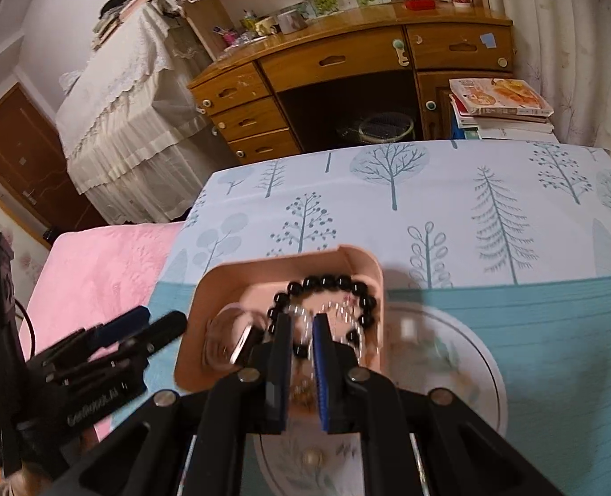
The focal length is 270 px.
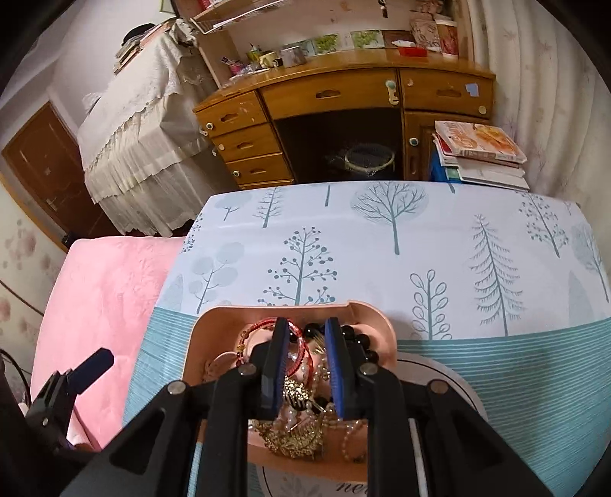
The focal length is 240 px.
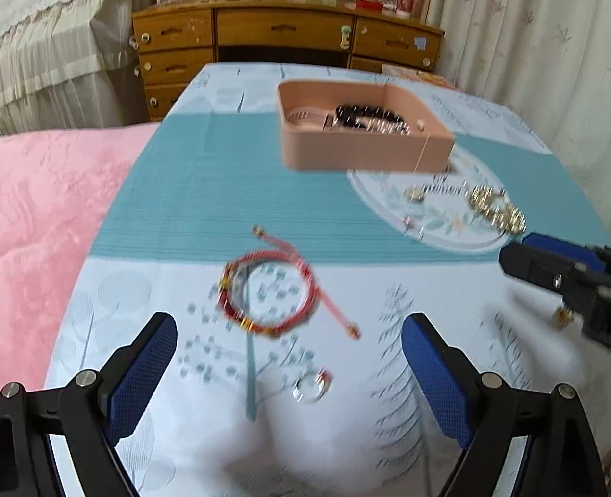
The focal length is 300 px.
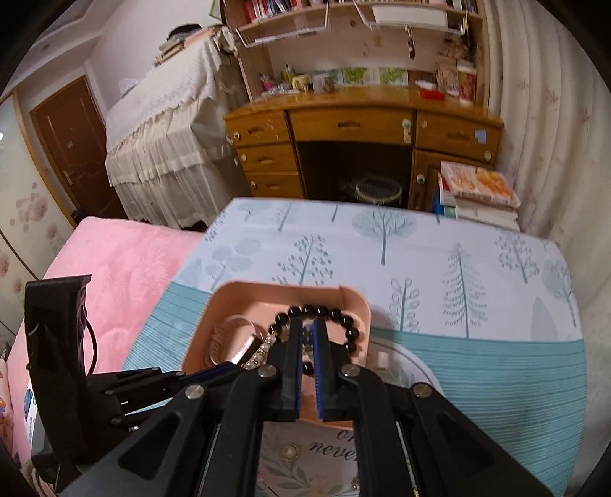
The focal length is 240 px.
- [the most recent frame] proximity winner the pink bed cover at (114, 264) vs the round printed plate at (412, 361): the round printed plate
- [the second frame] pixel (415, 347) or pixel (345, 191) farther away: pixel (345, 191)
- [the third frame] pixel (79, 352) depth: 15.3 cm
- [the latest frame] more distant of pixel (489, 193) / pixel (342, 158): pixel (342, 158)
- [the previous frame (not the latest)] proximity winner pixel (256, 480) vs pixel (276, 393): pixel (256, 480)
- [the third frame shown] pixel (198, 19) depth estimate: 79.8 cm
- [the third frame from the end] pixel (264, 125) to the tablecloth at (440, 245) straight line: 86.2 cm
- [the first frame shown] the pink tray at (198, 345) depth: 23.5 cm
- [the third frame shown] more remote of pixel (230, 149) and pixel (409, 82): pixel (409, 82)
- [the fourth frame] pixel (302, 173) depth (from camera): 104.2 cm
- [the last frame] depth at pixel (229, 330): 26.2 cm
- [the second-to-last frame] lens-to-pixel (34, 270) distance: 31.1 cm
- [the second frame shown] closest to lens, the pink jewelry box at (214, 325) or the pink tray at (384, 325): the pink tray
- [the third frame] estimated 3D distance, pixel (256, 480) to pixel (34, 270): 42.7 cm
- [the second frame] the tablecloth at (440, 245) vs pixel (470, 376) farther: the tablecloth at (440, 245)
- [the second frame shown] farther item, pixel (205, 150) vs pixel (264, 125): pixel (205, 150)
